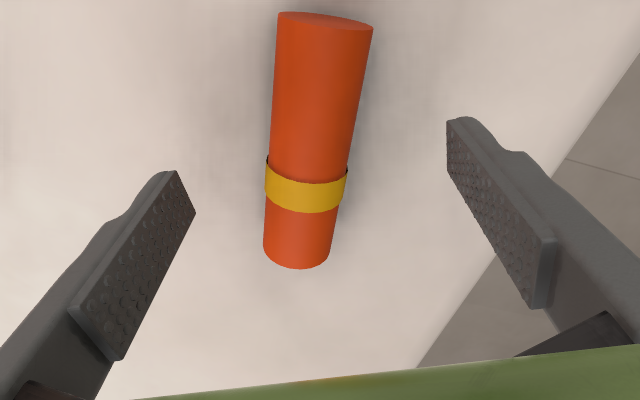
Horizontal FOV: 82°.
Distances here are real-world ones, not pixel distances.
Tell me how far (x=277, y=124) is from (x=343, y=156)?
31 mm

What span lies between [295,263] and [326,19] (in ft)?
0.355

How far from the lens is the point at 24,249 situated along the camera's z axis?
223mm

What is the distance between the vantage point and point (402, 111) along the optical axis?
0.573 ft

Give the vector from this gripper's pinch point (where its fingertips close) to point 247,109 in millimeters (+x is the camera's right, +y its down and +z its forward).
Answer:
(-31, -31, 29)

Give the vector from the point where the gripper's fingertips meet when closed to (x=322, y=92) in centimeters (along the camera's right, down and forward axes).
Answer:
(0.4, -2.8, -1.2)

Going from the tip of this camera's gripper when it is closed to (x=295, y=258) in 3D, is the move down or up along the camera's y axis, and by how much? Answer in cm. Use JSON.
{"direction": "down", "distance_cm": 4.0}

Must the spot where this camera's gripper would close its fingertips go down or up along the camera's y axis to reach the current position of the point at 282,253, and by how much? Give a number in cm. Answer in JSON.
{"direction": "down", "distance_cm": 3.8}

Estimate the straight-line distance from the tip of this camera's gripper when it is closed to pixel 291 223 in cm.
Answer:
3.2

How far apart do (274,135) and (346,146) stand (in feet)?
0.100

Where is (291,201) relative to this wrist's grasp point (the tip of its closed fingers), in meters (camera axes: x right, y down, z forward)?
(-0.009, 0.012, 0.014)

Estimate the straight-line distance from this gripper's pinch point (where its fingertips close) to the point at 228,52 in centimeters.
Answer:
6.6

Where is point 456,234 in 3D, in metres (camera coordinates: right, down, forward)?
(0.080, 0.020, 0.214)

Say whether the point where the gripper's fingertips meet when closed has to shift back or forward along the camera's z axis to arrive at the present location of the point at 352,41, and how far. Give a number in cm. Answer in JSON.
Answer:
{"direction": "back", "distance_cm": 1.8}

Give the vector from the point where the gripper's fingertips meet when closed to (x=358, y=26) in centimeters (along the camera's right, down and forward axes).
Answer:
(1.7, -5.2, -1.1)

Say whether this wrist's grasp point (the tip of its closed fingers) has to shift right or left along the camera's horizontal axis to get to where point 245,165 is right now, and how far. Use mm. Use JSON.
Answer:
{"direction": "left", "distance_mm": 35}

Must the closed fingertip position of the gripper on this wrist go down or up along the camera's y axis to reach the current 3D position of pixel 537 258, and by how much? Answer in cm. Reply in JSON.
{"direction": "down", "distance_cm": 2.4}

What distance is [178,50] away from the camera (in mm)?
161

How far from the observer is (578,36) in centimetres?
15.6

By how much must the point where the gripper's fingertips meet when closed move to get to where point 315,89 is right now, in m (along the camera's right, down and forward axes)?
(0.002, -0.029, -0.012)
